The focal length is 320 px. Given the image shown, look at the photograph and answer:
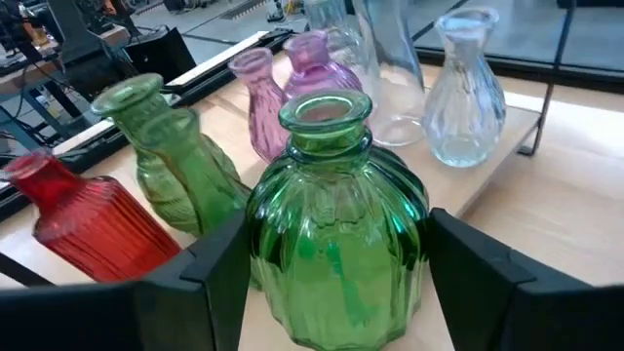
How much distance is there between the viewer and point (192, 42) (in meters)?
3.83

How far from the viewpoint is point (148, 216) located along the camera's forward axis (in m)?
0.25

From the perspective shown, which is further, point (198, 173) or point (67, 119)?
point (67, 119)

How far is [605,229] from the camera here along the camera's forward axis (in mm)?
232

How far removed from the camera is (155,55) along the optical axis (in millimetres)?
2302

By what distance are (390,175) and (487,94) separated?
0.552 feet

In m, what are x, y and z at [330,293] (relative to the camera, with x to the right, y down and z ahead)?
(0.006, 0.035, 0.093)

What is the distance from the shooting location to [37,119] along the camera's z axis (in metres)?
2.17

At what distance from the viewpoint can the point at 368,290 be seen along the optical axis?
0.305 ft

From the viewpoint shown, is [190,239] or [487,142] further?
[190,239]

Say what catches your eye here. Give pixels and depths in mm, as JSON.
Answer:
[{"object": "red vase", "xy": [84, 219], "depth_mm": 200}]

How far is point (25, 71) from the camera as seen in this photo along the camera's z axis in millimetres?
1335

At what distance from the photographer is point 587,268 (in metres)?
0.22

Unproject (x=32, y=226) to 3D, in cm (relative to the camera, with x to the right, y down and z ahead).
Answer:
(-40.6, 7.6, 45.8)

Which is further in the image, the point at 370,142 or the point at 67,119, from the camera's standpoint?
the point at 67,119

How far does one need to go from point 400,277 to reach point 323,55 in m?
0.16

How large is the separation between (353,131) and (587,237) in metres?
0.25

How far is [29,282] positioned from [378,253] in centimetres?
29.1
